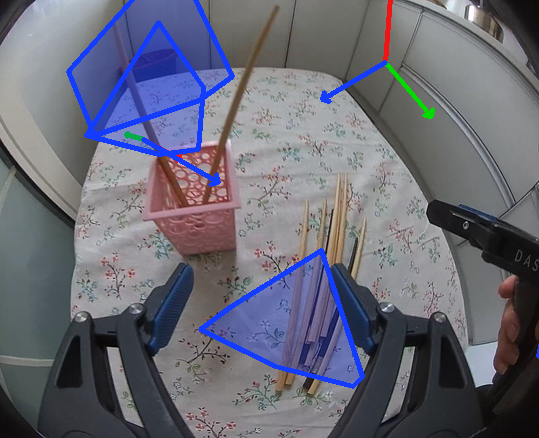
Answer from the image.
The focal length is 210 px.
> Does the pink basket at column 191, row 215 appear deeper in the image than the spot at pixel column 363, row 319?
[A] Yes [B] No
[A]
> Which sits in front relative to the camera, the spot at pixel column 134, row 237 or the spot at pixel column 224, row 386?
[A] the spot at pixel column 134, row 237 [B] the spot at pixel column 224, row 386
[B]
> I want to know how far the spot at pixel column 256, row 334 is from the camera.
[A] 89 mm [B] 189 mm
[B]
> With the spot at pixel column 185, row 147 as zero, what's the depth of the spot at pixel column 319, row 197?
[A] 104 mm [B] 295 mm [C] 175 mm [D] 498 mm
[A]
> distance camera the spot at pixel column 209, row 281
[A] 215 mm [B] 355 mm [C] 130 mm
[A]
